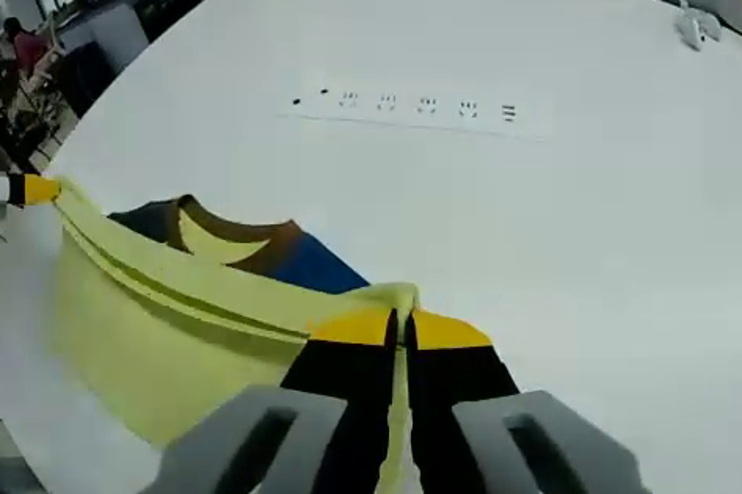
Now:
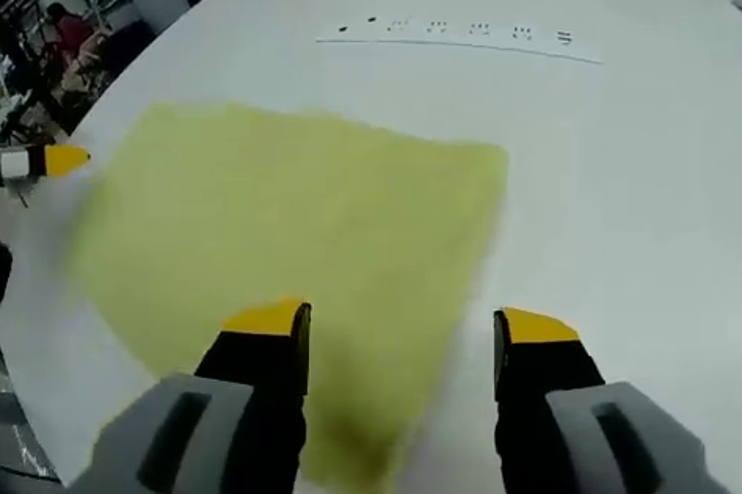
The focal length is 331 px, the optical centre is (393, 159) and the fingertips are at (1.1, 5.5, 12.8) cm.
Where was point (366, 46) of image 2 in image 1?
[317, 125]
